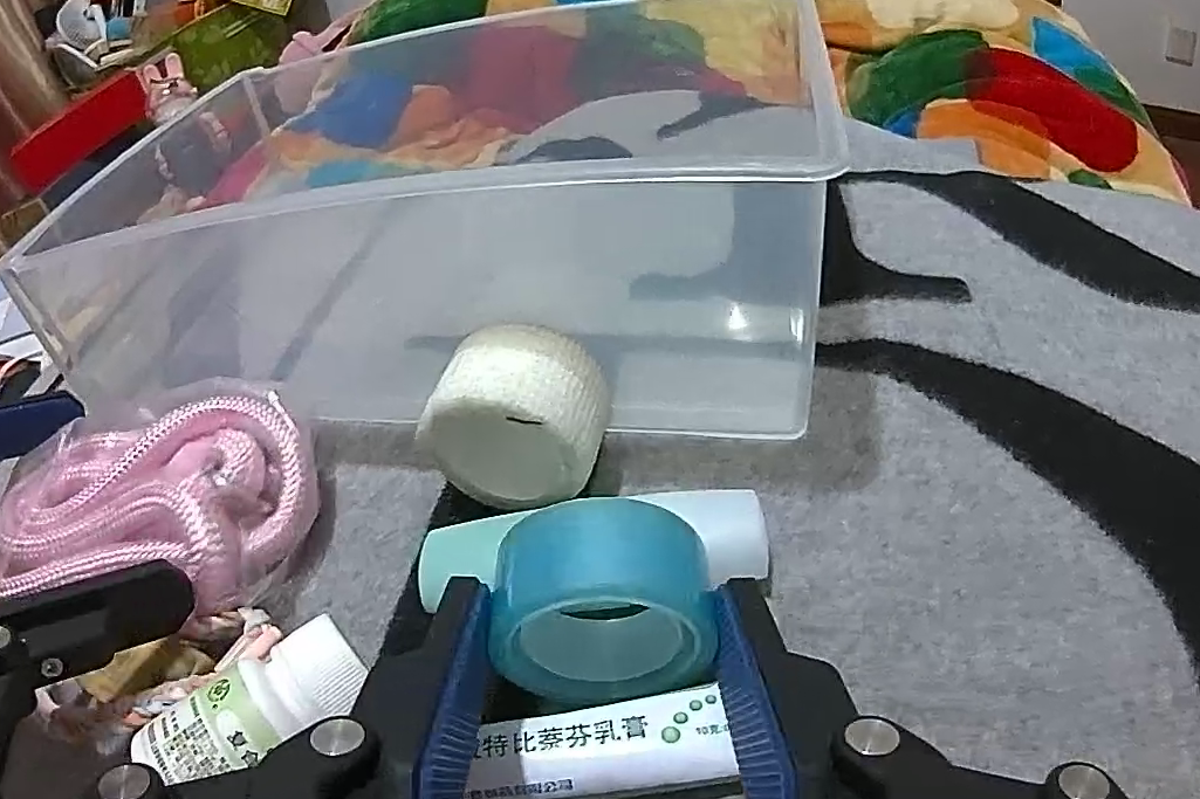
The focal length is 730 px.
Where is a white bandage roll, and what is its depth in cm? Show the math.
Location: (518, 426)
Opposite edges: (434, 387), (600, 447)
Apparent span = sqrt((600 - 434)^2 + (447 - 387)^2) = 177 px
Actual span ≈ 3.7 cm
Distance = focal length * actual span / apparent span = 730 * 3.7 / 177 = 15.3 cm
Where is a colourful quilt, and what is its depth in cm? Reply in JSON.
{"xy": [845, 46], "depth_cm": 64.4}
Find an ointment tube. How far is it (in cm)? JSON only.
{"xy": [600, 753], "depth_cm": 10.9}
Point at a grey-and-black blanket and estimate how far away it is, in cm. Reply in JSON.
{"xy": [1021, 584], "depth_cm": 12.6}
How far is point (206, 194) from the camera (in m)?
0.271
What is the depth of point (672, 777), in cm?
10.7
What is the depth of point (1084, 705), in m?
0.104
